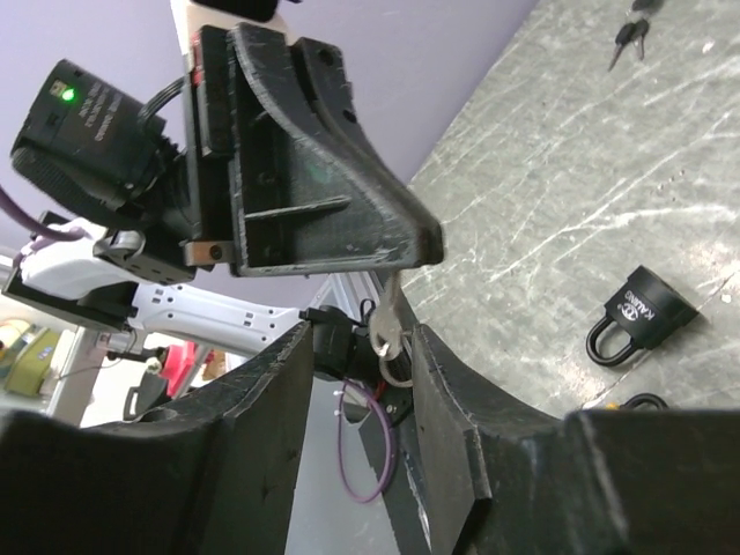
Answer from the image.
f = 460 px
Would moving the key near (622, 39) left or right bring it to the horizontal centre of the image? Answer in JSON. Answer: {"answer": "left"}
To head to the key, should the black padlock move down or up in the image? Answer in JSON. Answer: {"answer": "up"}
Can you tell me if the black padlock is narrow enough for a gripper that opens to 0.08 meters? Answer in JSON. Answer: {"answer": true}
Which way must the black padlock move to be centred horizontally in the photo, right or left? Answer in JSON. Answer: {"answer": "left"}
